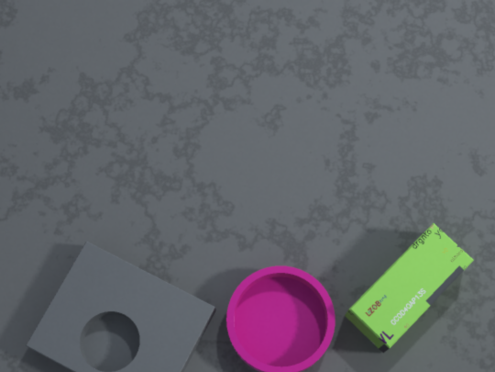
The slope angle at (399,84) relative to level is 0 deg.
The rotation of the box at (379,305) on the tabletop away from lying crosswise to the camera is 45 deg.
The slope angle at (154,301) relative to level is 0 deg.
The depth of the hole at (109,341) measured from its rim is 1.2cm.
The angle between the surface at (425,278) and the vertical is 90 deg.
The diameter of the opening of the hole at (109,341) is 3.3cm.
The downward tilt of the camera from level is 72 deg.
